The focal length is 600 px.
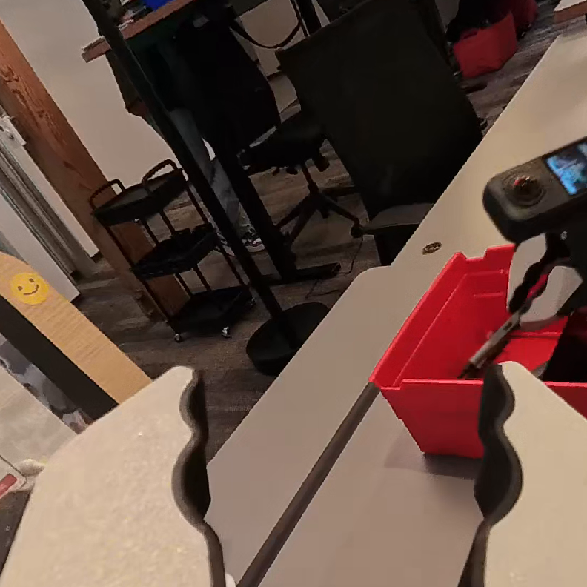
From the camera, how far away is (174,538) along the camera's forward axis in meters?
0.078

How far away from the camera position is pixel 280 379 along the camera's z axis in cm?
79.4

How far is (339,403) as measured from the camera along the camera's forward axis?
2.238ft

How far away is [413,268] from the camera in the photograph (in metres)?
0.894
